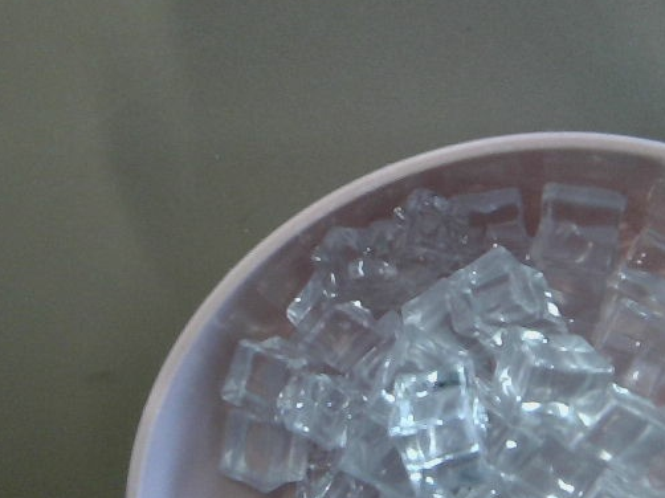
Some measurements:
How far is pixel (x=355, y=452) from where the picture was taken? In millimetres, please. 184 millimetres.
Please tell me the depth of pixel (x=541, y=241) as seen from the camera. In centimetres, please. Looks like 18.3 centimetres.
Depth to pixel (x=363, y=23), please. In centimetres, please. I'd say 22.1 centimetres.
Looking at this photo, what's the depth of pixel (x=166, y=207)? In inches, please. Its depth is about 9.4 inches.
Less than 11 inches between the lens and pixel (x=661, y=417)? yes
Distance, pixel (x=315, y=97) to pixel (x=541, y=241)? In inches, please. Looks like 3.9 inches.
